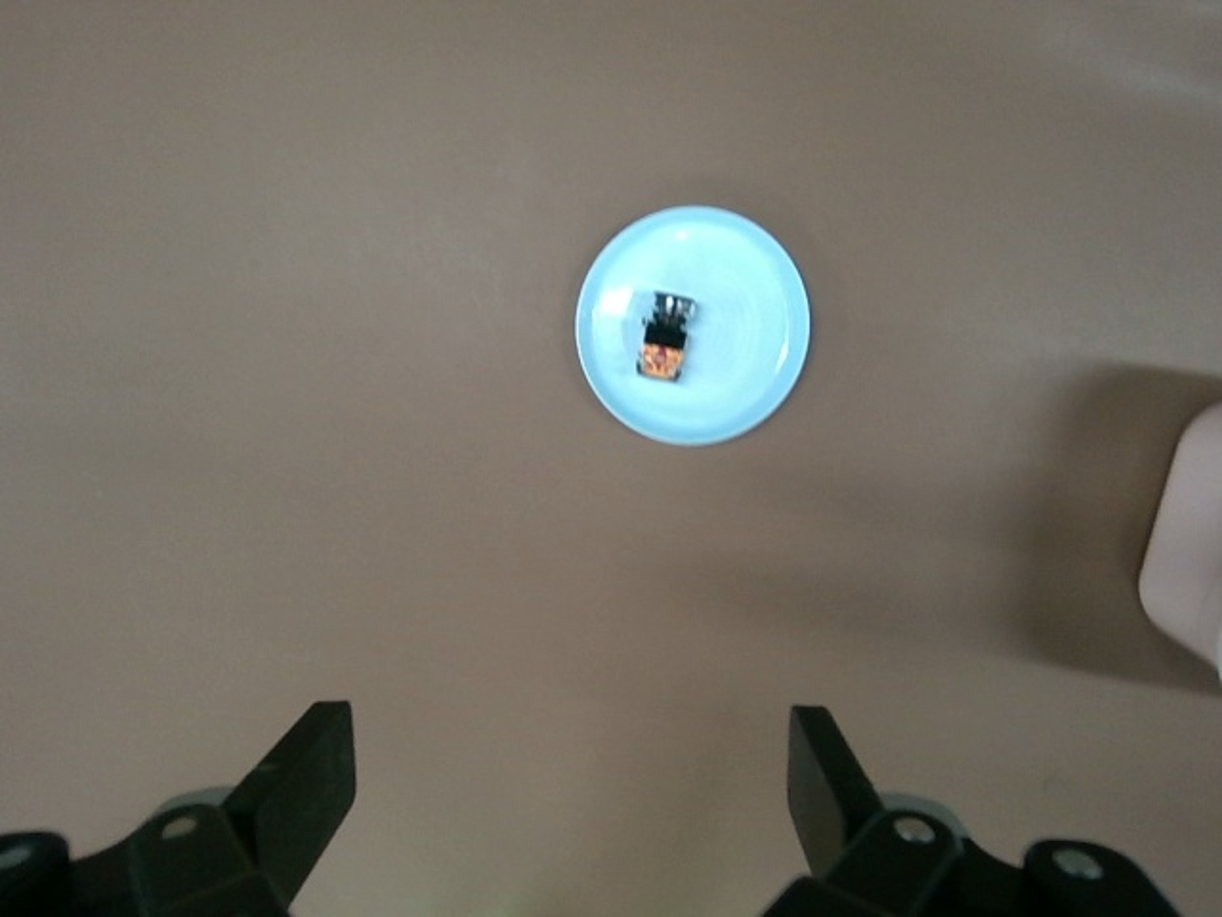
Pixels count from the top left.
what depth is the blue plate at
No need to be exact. 0.59 metres.
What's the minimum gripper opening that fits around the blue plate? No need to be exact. 0.19 metres.
